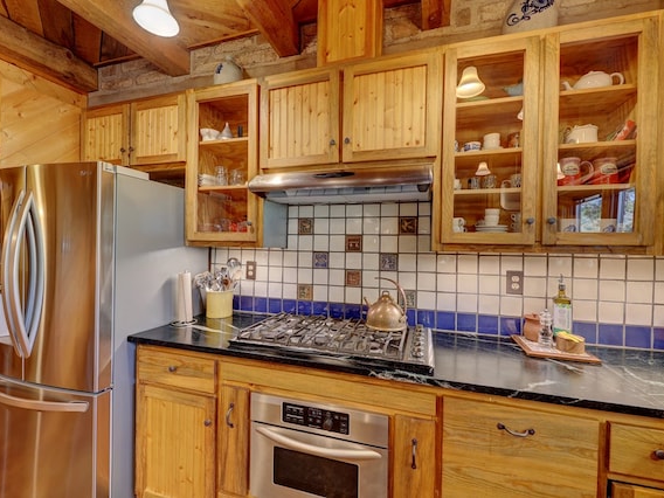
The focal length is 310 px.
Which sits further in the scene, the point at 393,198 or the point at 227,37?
the point at 227,37

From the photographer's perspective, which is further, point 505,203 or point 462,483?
point 505,203

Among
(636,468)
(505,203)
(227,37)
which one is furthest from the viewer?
(227,37)

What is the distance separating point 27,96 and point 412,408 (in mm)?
2667

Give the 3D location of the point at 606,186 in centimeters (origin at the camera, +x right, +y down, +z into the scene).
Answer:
(108, -25, 119)

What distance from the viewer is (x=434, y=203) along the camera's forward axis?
1.35m

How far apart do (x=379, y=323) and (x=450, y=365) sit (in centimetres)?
39

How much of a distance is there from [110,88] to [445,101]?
2511 millimetres

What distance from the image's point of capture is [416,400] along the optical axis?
1.10m

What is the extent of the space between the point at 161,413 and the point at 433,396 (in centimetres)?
123

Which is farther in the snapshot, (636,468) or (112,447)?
(112,447)

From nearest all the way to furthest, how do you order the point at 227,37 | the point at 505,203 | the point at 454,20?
1. the point at 505,203
2. the point at 454,20
3. the point at 227,37

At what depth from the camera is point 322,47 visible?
5.15 feet

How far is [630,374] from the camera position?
3.61 ft

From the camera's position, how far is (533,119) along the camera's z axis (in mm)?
1229

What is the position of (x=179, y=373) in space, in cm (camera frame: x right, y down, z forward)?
(-69, 56, 145)

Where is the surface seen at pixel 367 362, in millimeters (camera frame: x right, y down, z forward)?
(137, 429, 1176)

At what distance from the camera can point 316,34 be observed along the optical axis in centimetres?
191

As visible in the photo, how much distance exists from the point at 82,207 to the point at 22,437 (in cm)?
114

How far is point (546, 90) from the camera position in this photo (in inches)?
47.8

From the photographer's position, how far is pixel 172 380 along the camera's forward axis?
1.46 meters

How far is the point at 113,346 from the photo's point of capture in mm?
1450

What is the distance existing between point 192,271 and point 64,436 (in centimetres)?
92
